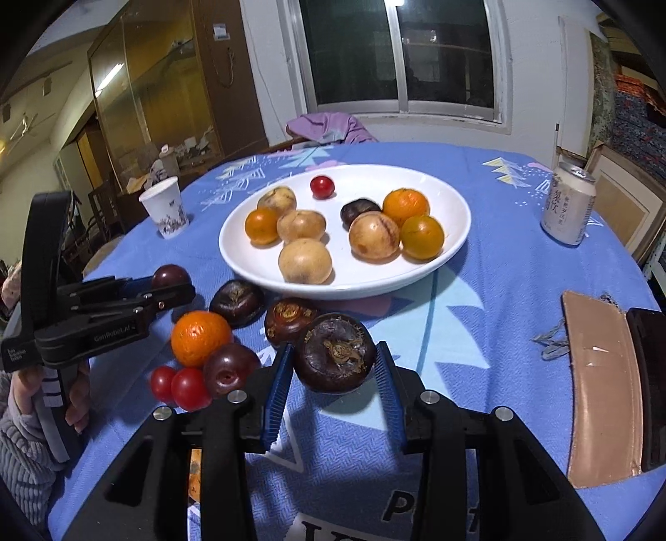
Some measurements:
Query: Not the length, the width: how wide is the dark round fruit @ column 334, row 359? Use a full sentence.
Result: The real-world width of the dark round fruit @ column 334, row 359 is close to 3.5 centimetres.
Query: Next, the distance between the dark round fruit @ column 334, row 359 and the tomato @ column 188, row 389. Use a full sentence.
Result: The estimated distance from the tomato @ column 188, row 389 to the dark round fruit @ column 334, row 359 is 9.9 centimetres.
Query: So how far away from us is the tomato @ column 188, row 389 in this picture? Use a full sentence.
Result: The distance between the lens and the tomato @ column 188, row 389 is 13.1 centimetres.
